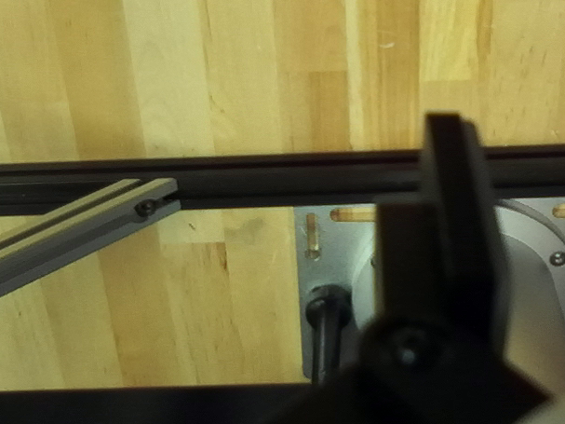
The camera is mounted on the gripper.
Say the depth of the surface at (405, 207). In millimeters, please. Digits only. 132
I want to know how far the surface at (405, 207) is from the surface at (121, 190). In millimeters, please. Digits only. 377
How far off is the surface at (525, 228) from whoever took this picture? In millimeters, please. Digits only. 510
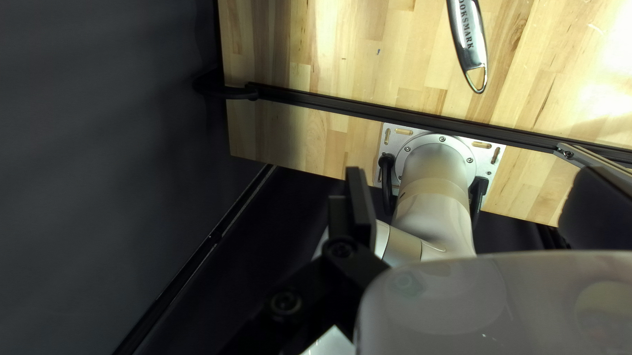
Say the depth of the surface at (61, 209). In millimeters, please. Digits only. 468
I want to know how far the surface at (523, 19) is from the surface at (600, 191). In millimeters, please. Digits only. 420
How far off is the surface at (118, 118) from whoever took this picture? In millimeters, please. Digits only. 522
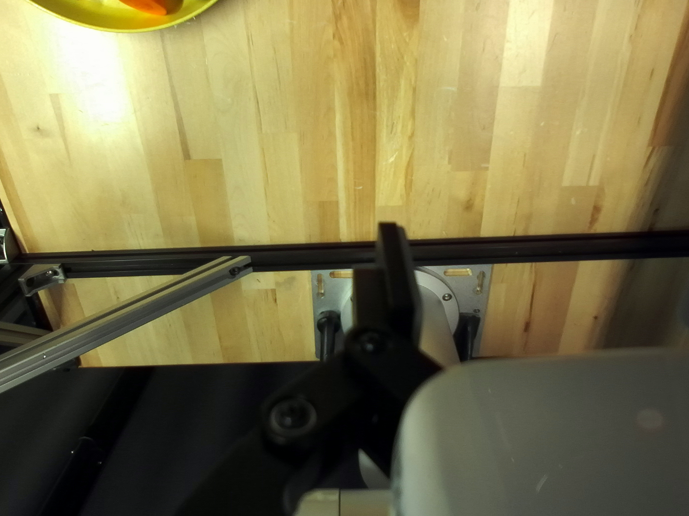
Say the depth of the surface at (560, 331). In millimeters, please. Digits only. 574
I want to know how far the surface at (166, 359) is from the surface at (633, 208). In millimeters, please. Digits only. 525
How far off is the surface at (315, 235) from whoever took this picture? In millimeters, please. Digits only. 510
